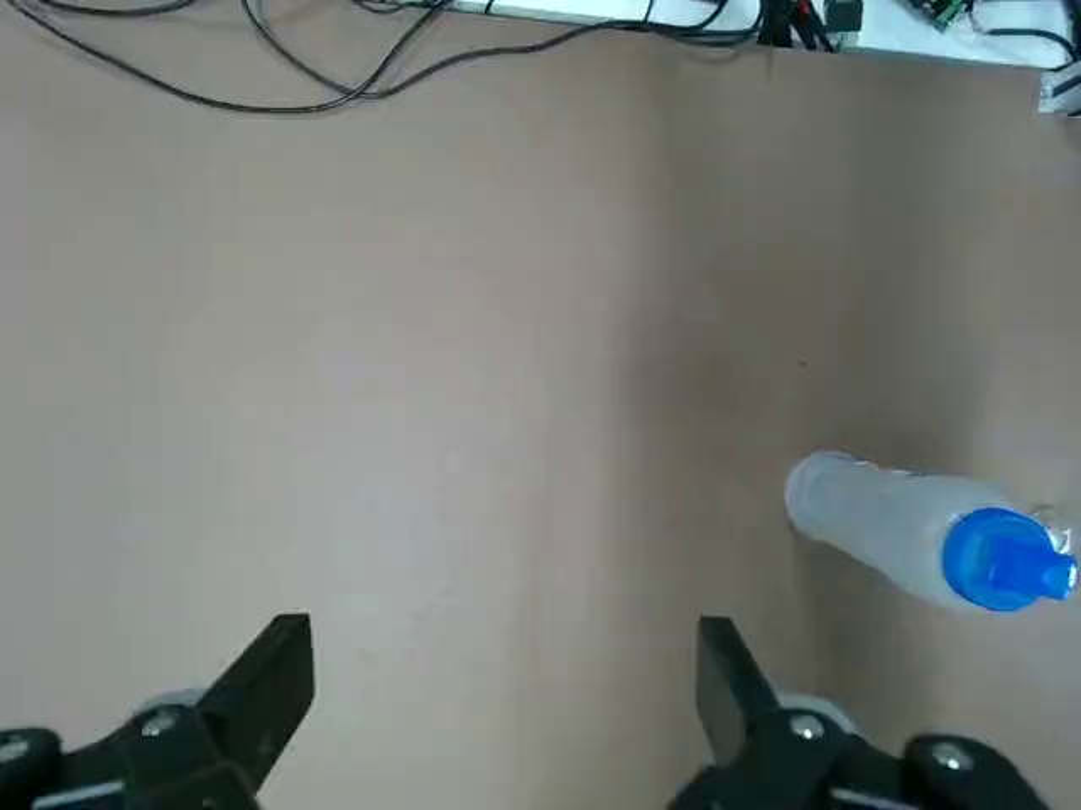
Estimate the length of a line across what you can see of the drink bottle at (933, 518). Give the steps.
True size ≈ 8.5 cm
Endpoints: (918, 596), (943, 475)
Apparent size = √((943 - 918)² + (596 - 475)²) = 124 px
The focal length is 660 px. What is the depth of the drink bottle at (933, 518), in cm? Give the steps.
Distance from the camera = focal length · true size / apparent size = 660 · 8.5 / 124 = 45.2 cm
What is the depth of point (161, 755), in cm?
8.9
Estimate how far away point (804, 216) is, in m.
0.628
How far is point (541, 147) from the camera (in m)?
0.620
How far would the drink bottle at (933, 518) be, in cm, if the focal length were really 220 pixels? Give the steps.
Distance from the camera = focal length · true size / apparent size = 220 · 8.5 / 124 = 15.1 cm
